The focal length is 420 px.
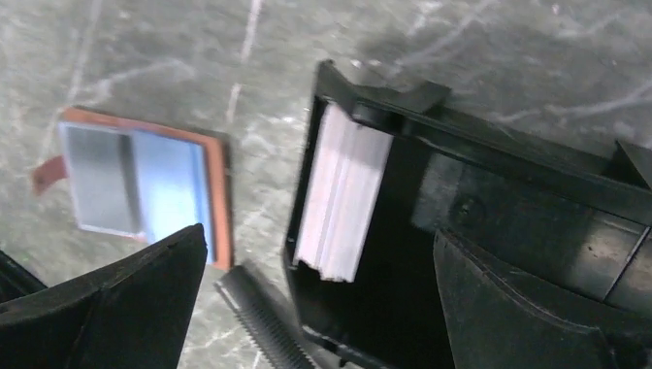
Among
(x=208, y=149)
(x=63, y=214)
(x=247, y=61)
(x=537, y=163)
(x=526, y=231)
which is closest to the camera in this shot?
(x=537, y=163)

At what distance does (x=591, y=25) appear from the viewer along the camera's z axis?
0.18 metres

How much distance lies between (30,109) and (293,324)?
0.966 ft

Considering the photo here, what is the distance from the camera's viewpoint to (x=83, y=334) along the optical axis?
0.259 ft

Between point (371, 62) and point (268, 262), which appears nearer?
point (371, 62)

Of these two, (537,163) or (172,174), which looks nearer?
(537,163)

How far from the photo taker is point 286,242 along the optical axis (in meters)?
0.23

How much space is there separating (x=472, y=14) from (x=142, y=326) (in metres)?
0.19

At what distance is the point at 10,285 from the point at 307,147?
18.02 inches

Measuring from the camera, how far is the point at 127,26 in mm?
291

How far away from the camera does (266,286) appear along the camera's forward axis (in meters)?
0.32

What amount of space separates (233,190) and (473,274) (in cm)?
22.0

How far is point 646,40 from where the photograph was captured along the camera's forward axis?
0.17m

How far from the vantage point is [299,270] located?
229 millimetres

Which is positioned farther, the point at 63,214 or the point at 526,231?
the point at 63,214

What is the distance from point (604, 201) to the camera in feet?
0.41

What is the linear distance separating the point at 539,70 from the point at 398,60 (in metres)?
0.07

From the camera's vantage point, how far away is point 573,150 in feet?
0.64

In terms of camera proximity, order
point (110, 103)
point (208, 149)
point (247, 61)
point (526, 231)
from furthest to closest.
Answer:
1. point (110, 103)
2. point (208, 149)
3. point (247, 61)
4. point (526, 231)

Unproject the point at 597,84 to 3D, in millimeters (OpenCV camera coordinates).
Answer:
(121, -44, 184)

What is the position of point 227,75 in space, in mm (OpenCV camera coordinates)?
(-63, -69, 268)

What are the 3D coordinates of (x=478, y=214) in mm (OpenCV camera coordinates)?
(82, 16, 223)

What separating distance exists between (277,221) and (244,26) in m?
0.13
